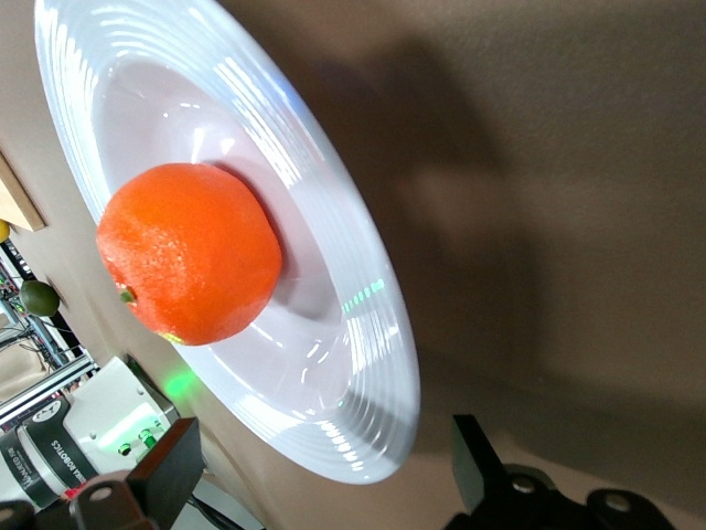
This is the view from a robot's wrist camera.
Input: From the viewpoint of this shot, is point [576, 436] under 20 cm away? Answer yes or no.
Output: yes
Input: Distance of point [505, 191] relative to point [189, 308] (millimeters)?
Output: 114 mm
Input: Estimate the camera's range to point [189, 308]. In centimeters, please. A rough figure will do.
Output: 15 cm
